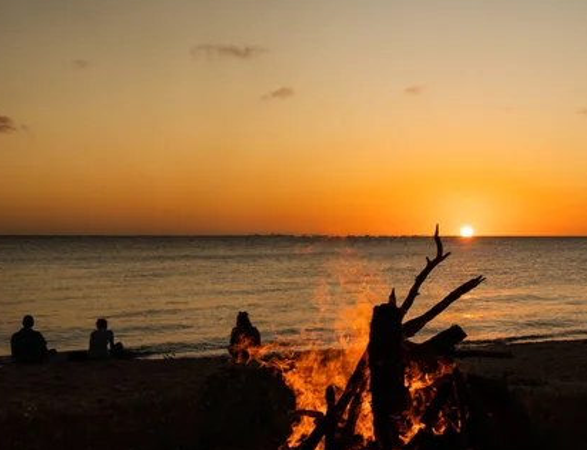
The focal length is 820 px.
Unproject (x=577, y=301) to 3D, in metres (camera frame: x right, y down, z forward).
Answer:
(19.65, 5.26, 56.08)

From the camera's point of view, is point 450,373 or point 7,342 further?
point 7,342

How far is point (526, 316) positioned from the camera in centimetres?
4533

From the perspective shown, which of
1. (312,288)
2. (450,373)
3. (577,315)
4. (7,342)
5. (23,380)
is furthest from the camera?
(312,288)

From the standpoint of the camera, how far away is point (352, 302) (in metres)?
68.2

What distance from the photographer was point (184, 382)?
2041cm

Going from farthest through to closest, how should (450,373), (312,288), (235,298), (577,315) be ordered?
(312,288)
(235,298)
(577,315)
(450,373)

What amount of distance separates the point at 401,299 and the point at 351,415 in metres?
49.7

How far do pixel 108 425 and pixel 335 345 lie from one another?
62.9ft

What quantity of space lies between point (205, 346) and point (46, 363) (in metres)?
10.6

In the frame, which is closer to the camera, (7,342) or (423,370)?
(423,370)

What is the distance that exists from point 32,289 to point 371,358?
65.2 meters

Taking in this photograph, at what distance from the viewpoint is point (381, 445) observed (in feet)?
26.9

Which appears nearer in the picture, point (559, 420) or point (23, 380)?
point (559, 420)

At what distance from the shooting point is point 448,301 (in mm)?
8779

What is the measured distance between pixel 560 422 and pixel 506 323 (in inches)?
1207

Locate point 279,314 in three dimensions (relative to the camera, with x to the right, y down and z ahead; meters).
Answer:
(-0.84, 5.55, 51.07)

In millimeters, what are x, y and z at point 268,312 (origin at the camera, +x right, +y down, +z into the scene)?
(-1575, 5550, 51877)

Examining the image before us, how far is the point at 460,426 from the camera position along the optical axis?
8.24m

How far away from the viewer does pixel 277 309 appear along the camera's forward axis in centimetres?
5399

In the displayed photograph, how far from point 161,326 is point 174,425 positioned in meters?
30.7

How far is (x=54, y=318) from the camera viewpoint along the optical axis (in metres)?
47.9

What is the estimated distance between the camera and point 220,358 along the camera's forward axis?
85.9 ft
